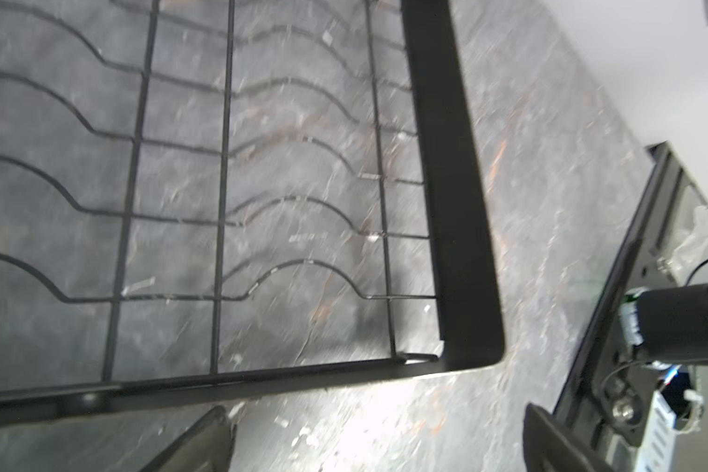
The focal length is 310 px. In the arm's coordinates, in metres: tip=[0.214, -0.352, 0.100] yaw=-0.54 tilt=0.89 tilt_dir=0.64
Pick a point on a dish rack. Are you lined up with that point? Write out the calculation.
Dish rack: pixel (212, 216)
Going straight down, the gripper lands at: (309, 390)
Offset right in the image ≈ -0.060 m
Offset up in the image ≈ 0.084 m
Image right, in the arm's axes = (cos(yaw), sin(yaw)) = (cos(-0.54), sin(-0.54)) = (0.858, -0.514)
Image up, in the arm's axes = (-sin(yaw), cos(yaw)) = (0.514, 0.858)
Move = offset right * image right + offset up * image up = -0.060 * (0.858, -0.514) + 0.084 * (0.514, 0.858) = (-0.008, 0.103) m
New position = tip + move = (0.214, -0.352) + (-0.008, 0.103) = (0.206, -0.249) m
Length of the move = sqrt((-0.008)^2 + 0.103^2) = 0.103 m
Lined up (within 0.02 m)? 0.103 >= 0.02, so no
